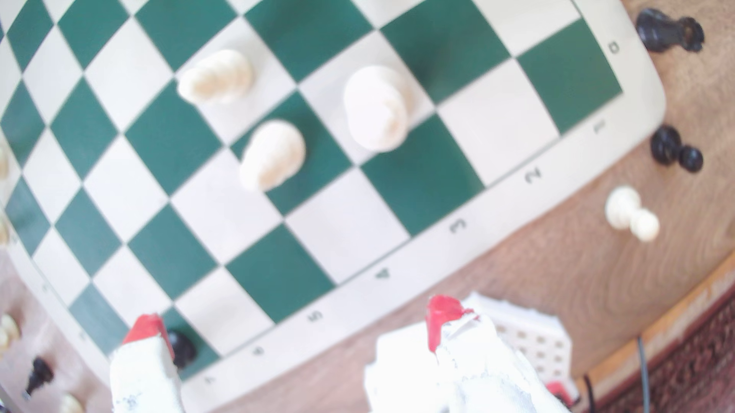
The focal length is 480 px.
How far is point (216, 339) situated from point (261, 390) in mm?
38

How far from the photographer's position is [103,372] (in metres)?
0.222

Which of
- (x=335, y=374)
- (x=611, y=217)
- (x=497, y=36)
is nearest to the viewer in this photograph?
(x=497, y=36)

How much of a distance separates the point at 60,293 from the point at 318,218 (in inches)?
6.54

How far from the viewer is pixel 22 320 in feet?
0.696

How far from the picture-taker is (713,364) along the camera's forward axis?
1.197 meters

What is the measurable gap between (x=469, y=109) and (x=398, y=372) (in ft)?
0.372

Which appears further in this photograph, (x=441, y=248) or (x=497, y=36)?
(x=441, y=248)

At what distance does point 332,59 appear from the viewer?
0.550ft

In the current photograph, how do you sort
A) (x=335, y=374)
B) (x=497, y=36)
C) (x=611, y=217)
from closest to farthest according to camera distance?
(x=497, y=36)
(x=611, y=217)
(x=335, y=374)

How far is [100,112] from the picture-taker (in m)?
0.171

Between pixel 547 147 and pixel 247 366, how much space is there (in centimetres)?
17.3

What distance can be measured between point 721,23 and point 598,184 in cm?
12.1

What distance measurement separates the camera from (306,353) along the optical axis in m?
0.214

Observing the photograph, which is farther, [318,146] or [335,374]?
[335,374]

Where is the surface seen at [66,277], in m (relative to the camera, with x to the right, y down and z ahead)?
(-0.177, 0.034, 0.200)

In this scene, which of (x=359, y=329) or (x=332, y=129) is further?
(x=359, y=329)

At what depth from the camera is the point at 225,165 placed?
18.2cm

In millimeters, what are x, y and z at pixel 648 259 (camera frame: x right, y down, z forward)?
(131, 22, 202)

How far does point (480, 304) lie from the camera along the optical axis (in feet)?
0.657

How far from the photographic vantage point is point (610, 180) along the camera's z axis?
188 mm

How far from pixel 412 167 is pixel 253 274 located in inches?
3.26

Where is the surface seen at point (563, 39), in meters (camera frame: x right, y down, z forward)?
(0.071, -0.071, 0.164)
